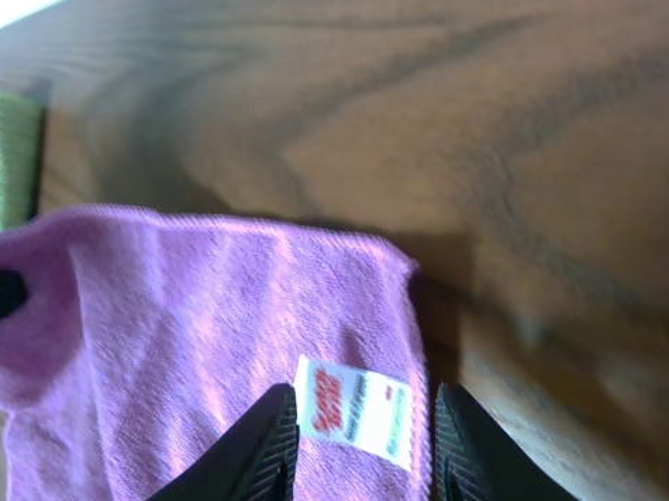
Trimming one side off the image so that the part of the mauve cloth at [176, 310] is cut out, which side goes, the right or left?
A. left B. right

A.

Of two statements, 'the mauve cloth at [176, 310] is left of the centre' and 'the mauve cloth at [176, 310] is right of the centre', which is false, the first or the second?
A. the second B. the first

A.

